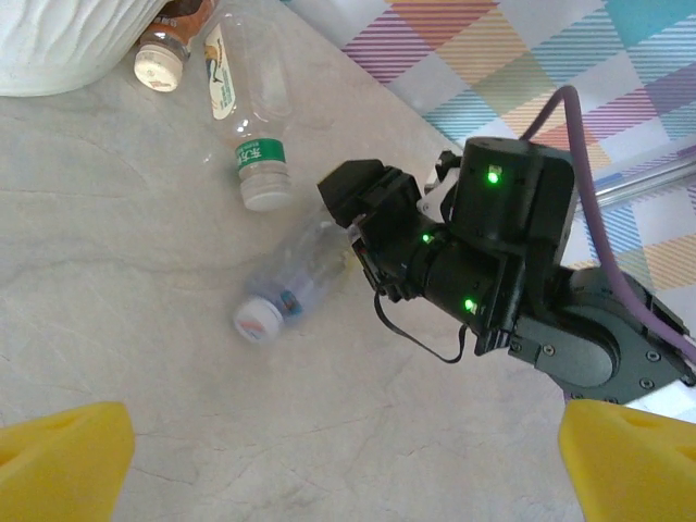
distance from the held bottle near x=285, y=287 to the green-capped bottle near x=251, y=143 = 4.6 inches
the held bottle near x=285, y=287 depth value = 13.0 inches
the spot at x=73, y=491 depth from viewpoint = 3.0 inches
depth of the green-capped bottle near x=251, y=143 = 13.3 inches
the spot at x=588, y=422 distance from viewpoint = 3.2 inches
the spot at x=374, y=82 depth from viewpoint = 22.7 inches
